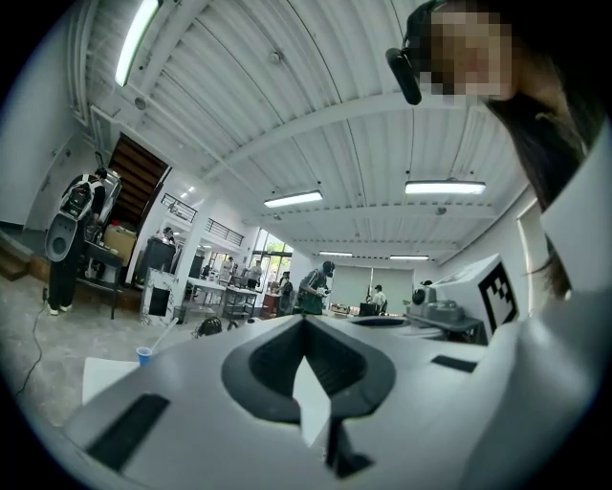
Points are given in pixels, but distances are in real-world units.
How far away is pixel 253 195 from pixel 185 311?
2.641m

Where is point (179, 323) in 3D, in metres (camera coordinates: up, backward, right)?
(-1.329, -1.749, -2.056)

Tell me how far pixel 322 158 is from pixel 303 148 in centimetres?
29.1

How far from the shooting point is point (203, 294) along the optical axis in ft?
8.456

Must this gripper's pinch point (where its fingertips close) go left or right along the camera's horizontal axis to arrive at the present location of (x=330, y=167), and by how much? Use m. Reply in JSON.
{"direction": "right", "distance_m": 0.381}

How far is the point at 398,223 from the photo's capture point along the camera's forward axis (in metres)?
2.857

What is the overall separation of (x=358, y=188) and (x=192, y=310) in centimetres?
362.4

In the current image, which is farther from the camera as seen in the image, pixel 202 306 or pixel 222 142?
pixel 202 306

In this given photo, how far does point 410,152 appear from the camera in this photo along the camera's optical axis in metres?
1.336

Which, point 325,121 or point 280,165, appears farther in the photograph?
point 280,165

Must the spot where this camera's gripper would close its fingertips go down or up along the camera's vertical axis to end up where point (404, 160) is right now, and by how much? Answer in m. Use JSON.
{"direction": "up", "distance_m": 1.132}

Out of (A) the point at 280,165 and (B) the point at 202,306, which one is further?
(B) the point at 202,306

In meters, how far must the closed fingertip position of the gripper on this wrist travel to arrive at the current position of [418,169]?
2.351

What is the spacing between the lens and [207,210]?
8.304 ft

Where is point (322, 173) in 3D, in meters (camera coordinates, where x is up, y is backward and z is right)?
(1.079, -2.060, 0.297)

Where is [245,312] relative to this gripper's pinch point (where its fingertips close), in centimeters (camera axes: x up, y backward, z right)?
(-172.2, -325.0, -150.9)

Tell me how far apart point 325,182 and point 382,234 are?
230.5cm

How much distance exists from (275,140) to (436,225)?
354.9cm

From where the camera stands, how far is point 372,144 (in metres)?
1.422

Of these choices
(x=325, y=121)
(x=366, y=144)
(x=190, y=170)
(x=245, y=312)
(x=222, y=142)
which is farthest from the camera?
(x=245, y=312)

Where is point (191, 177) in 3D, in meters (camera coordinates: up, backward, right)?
(1.262, -2.174, -2.116)

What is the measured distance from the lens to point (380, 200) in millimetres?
2331

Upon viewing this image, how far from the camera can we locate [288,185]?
2.473 m

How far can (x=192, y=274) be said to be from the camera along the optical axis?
2.555 m

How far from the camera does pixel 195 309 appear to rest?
2.195m

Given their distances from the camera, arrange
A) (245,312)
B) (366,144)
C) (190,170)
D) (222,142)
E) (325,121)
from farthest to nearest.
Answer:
1. (245,312)
2. (190,170)
3. (222,142)
4. (366,144)
5. (325,121)

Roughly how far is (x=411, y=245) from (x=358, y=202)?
2.481 metres
